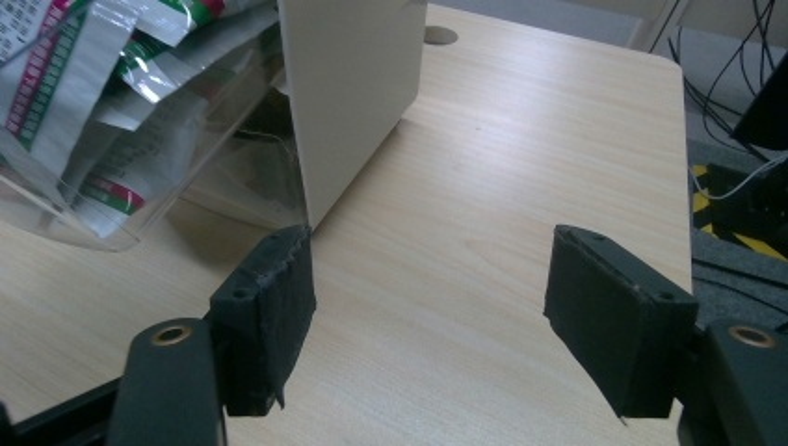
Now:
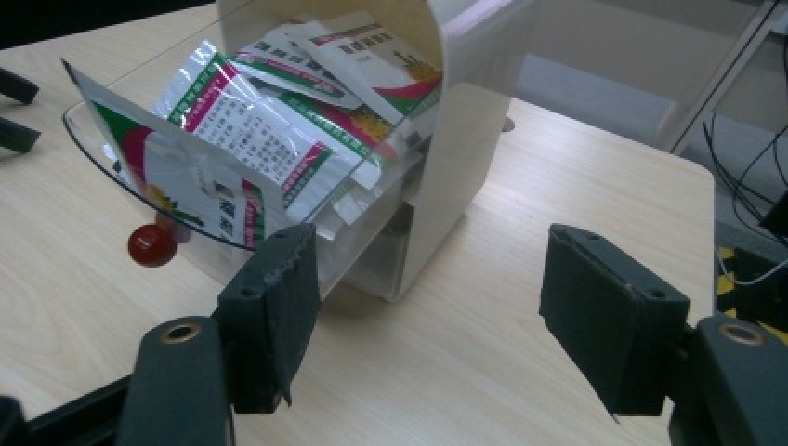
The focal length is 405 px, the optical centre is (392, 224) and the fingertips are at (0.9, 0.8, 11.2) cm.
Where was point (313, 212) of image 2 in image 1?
[102, 94]
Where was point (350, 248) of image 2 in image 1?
[185, 151]
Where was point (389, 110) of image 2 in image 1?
out of view
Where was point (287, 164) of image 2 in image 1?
[29, 14]
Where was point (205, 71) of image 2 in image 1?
out of view
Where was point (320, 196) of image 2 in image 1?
[103, 64]
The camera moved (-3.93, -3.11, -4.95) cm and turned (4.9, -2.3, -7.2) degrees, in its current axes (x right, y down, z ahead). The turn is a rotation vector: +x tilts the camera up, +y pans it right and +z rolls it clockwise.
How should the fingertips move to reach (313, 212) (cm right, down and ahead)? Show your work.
Match in image 1: (102, 94)
Lens distortion: small
With the camera's turn undone = (102, 94) rotated by (-4.9, 2.3, 7.2) degrees = (148, 102)
Parallax in x = 148 − 313 = -165 px
Pixels from centre = 148 − 392 = -244 px
Depth = (focal length × move right − pixels from centre × move ahead) ÷ parallax = (405 × (-3.93) − (-244) × (-4.95)) ÷ (-165) = (-1591.65 − 1207.8) ÷ (-165) = -2799.45 ÷ (-165) = 17.0 cm
Right of the camera = (x − centre x) × depth ÷ focal length = (313 − 392) × 17.0 ÷ 405 = -3.3 cm
Down from the camera = (y − centre y) × depth ÷ focal length = (212 − 224) × 17.0 ÷ 405 = -0.5 cm
Offset = (right, down, depth) − fingertips = (-3.3, -0.5, 17.0) − (0.9, 0.8, 11.2) = (-4.2, -1.3, 5.8) cm
Between the fingers? no
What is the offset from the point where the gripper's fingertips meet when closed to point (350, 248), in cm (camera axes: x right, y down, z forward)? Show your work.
Match in image 1: (185, 151)
Lens distortion: small
With the camera's turn undone = (185, 151) rotated by (-4.9, 2.3, 7.2) degrees = (216, 164)
Parallax in x = 216 − 350 = -134 px
Pixels from centre = 216 − 392 = -176 px
Depth = (focal length × move right − pixels from centre × move ahead) ÷ parallax = (405 × (-3.93) − (-176) × (-4.95)) ÷ (-134) = (-1591.65 − 871.2) ÷ (-134) = -2462.85 ÷ (-134) = 18.4 cm
Right of the camera = (x − centre x) × depth ÷ focal length = (350 − 392) × 18.4 ÷ 405 = -1.9 cm
Down from the camera = (y − centre y) × depth ÷ focal length = (248 − 224) × 18.4 ÷ 405 = 1.1 cm
Offset = (right, down, depth) − fingertips = (-1.9, 1.1, 18.4) − (0.9, 0.8, 11.2) = (-2.8, 0.3, 7.2) cm
Between the fingers? no
